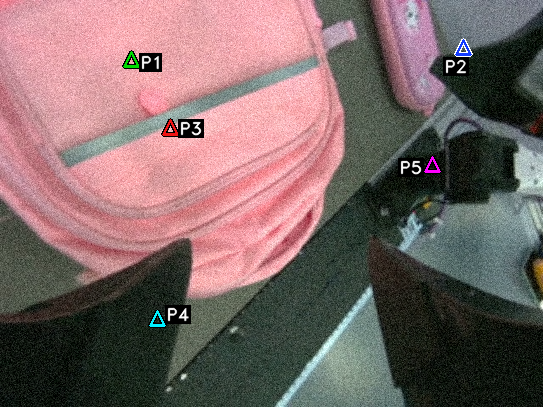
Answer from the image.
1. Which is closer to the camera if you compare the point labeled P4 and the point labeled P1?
the point labeled P4
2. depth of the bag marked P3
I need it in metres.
About 0.223 metres from the camera.
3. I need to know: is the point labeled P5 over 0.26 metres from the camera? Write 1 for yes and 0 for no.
1
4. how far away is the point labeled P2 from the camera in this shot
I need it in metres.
Maybe 0.639 metres.
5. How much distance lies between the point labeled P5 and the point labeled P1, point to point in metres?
I'd say 0.395 metres.
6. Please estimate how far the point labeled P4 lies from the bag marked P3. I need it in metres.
It's about 0.149 metres.
